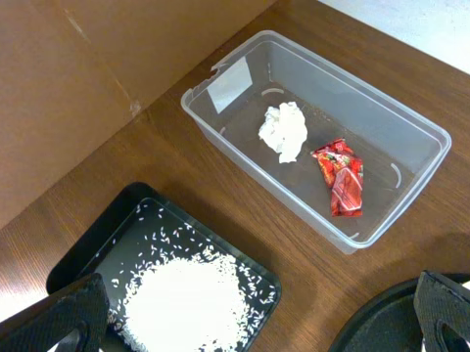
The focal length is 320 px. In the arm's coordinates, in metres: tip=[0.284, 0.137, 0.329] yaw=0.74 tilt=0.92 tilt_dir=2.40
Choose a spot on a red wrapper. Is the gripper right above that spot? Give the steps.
Red wrapper: pixel (340, 164)
Going straight down, the gripper lands at: (292, 324)
Offset right in the image ≈ 0.073 m
Offset up in the image ≈ 0.204 m
Image right, in the arm's axes = (cos(yaw), sin(yaw)) = (cos(0.74), sin(0.74)) = (0.738, 0.674)
Image up, in the arm's axes = (-sin(yaw), cos(yaw)) = (-0.674, 0.738)
Move = offset right × image right + offset up × image up = 0.073 × (0.738, 0.674) + 0.204 × (-0.674, 0.738) = (-0.084, 0.200) m
New position = tip + move = (0.284, 0.137) + (-0.084, 0.200) = (0.200, 0.337) m
Distance to move = √((-0.084)² + 0.200²) = 0.217 m
Lined up (within 0.02 m)? 0.217 ≥ 0.02, so no
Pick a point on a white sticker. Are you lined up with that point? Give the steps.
White sticker: pixel (234, 81)
Going straight down, the gripper lands at: (292, 324)
Offset right in the image ≈ -0.081 m
Offset up in the image ≈ 0.345 m
Image right, in the arm's axes = (cos(yaw), sin(yaw)) = (cos(0.74), sin(0.74)) = (0.738, 0.674)
Image up, in the arm's axes = (-sin(yaw), cos(yaw)) = (-0.674, 0.738)
Move = offset right × image right + offset up × image up = -0.081 × (0.738, 0.674) + 0.345 × (-0.674, 0.738) = (-0.292, 0.200) m
New position = tip + move = (0.284, 0.137) + (-0.292, 0.200) = (-0.008, 0.337) m
Distance to move = √((-0.292)² + 0.200²) = 0.354 m
Lined up (within 0.02 m)? 0.354 ≥ 0.02, so no
